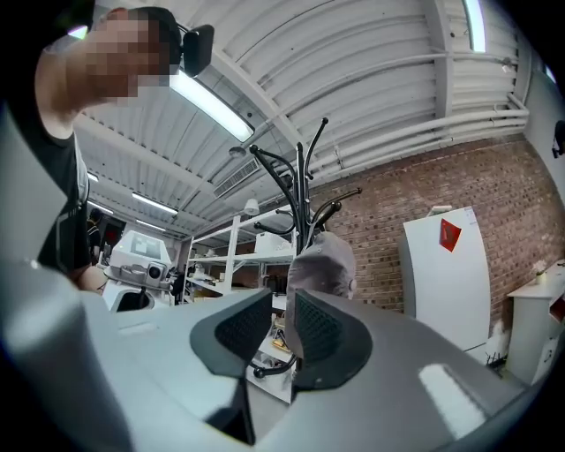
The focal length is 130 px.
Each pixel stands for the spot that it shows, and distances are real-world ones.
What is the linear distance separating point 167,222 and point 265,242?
535.9 cm

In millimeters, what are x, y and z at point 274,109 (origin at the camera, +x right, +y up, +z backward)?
(-88, 1175, -1109)

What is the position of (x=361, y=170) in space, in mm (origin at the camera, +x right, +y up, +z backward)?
(1025, 705, -1546)

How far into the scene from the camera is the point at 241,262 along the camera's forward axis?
1662 millimetres

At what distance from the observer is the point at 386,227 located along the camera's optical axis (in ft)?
3.91

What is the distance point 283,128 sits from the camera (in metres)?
1.26

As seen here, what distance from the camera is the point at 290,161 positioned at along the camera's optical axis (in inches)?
76.21

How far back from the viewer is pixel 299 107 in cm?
118.6

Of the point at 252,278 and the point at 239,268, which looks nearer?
the point at 252,278

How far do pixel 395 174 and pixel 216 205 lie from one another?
3.72 metres

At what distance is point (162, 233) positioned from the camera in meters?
4.69

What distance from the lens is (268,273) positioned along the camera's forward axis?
187.9 centimetres

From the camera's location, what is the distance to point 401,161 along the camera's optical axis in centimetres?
122.8

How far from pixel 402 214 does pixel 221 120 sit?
199.9 centimetres

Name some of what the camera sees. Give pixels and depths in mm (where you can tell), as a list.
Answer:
- rack (300,191): 393 mm
- cap (322,264)

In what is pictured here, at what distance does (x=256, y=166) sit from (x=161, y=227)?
17.196 feet

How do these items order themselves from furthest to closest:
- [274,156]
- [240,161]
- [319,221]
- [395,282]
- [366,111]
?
[240,161] > [366,111] > [395,282] > [274,156] > [319,221]

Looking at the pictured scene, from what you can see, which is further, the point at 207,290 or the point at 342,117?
the point at 207,290
